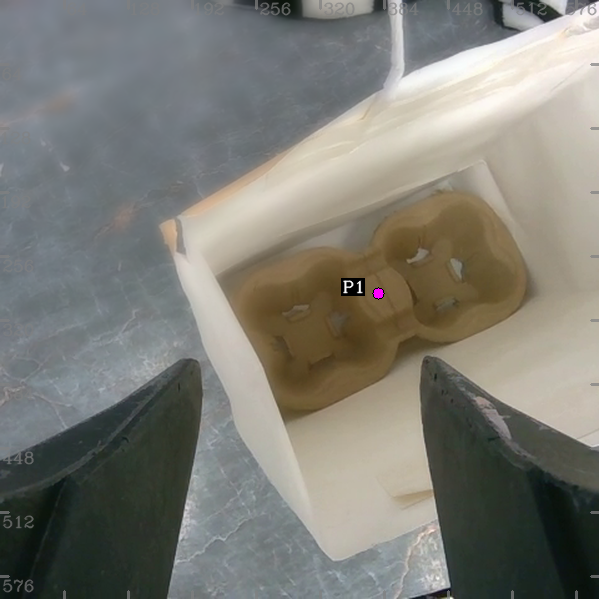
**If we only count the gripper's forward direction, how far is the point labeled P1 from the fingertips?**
0.164m

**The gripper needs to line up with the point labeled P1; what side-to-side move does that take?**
0.047m to the right

